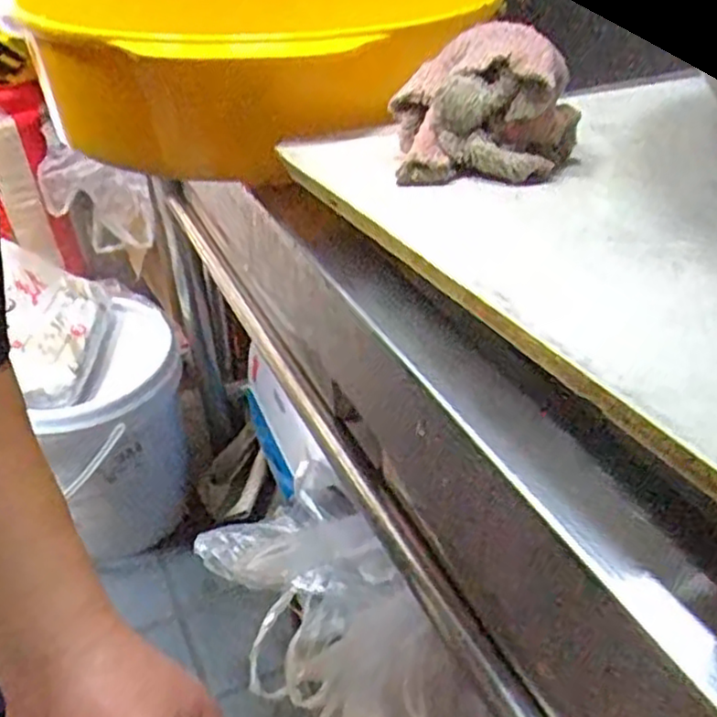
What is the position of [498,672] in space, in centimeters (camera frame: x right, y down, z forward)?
(8.1, 18.1, 41.4)

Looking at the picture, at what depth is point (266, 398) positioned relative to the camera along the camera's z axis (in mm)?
1077

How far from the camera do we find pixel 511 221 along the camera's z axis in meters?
0.28

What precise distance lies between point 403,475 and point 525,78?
0.29m

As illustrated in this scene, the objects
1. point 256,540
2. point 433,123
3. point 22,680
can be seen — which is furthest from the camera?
point 256,540

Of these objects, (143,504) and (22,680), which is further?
(143,504)

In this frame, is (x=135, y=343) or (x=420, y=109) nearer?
(x=420, y=109)

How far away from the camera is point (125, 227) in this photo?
1.27 meters

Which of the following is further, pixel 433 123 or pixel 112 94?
pixel 112 94

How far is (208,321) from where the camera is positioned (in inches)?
44.93

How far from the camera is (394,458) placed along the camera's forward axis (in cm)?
48.6

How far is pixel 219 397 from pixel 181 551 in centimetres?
26.3

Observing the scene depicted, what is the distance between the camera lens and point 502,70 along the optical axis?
26.5 centimetres

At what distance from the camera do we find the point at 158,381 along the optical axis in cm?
107.7

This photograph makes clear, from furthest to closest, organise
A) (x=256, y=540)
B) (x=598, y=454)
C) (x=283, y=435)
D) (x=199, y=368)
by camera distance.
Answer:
(x=199, y=368)
(x=283, y=435)
(x=256, y=540)
(x=598, y=454)

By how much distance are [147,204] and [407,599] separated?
2.758 ft

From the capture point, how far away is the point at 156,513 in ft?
3.66

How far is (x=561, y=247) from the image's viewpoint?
0.28 m

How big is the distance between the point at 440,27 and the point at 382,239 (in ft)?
0.36

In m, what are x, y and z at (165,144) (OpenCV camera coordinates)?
(-0.107, -0.119, 0.399)

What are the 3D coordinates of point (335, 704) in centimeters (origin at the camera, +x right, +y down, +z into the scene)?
(-2.0, 30.1, 62.4)

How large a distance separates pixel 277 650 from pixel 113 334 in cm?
52.4

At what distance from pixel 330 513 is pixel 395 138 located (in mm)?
611
